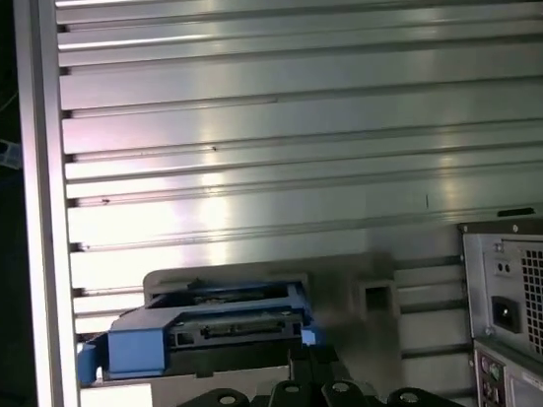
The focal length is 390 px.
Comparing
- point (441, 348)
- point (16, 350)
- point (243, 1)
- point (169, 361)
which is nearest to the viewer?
point (169, 361)

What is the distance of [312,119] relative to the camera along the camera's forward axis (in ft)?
1.162

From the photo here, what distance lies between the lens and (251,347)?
189mm

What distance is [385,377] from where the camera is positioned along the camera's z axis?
0.333 m

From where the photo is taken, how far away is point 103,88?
359mm

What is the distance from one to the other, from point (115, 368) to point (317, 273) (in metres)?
0.194

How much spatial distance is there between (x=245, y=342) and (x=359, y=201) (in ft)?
0.641

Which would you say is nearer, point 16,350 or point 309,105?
point 309,105

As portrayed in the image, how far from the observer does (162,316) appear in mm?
214

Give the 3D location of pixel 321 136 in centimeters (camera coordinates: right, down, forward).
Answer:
(4.6, -6.0, 35.3)

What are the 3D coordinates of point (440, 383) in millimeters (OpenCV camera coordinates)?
(150, 161, 337)

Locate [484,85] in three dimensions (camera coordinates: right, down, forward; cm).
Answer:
(19.7, -10.9, 35.4)

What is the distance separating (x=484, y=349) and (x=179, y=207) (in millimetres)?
286

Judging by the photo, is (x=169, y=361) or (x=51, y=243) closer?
(x=169, y=361)

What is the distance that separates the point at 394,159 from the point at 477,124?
84 mm

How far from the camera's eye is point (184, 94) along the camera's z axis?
1.173ft

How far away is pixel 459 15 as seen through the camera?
35.9cm

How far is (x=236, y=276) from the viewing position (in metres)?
0.341

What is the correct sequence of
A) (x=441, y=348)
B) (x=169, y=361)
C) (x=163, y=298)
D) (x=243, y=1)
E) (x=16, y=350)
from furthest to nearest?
1. (x=16, y=350)
2. (x=243, y=1)
3. (x=441, y=348)
4. (x=163, y=298)
5. (x=169, y=361)

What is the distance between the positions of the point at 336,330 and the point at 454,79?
252mm

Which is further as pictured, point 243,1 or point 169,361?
point 243,1

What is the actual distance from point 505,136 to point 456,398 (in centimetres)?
24.2

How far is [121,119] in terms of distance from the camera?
35.7 centimetres
